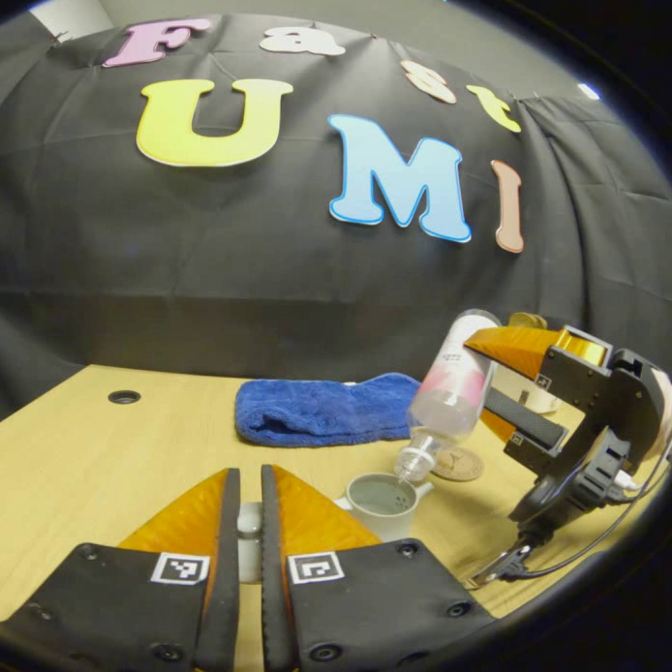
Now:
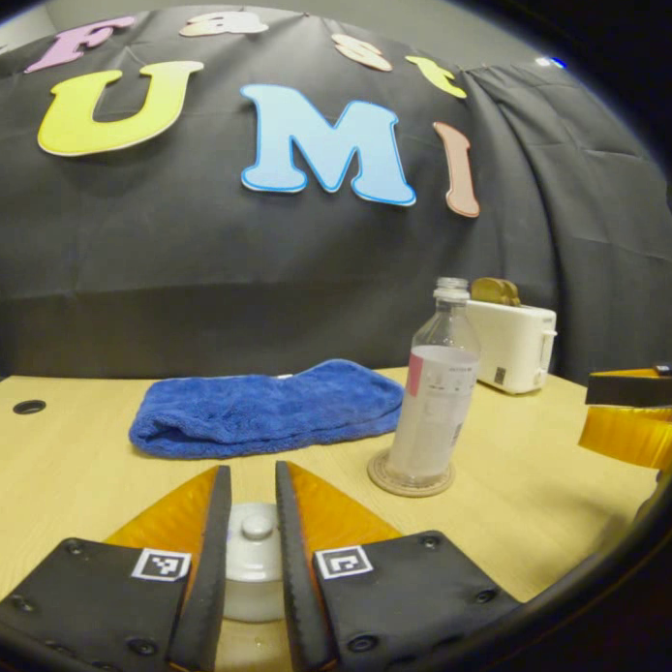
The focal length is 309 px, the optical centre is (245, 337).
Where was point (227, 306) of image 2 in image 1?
[308, 320]
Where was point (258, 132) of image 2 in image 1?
[344, 164]
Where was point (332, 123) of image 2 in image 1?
[406, 160]
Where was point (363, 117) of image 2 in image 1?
[432, 155]
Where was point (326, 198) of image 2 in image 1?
[398, 232]
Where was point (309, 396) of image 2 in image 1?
[376, 401]
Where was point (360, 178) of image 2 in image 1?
[427, 215]
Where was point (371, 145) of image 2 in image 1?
[438, 184]
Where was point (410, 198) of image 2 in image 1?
[466, 236]
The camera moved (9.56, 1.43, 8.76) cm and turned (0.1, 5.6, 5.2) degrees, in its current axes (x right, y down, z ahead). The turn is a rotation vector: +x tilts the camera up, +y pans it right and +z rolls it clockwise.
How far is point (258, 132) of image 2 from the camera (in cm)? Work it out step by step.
Match in image 1: (344, 164)
Lens distortion: too large to triangulate
Estimated depth ≈ 48.0 cm
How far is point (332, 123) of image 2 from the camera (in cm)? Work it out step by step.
Match in image 1: (406, 160)
Lens distortion: too large to triangulate
Estimated depth ≈ 48.9 cm
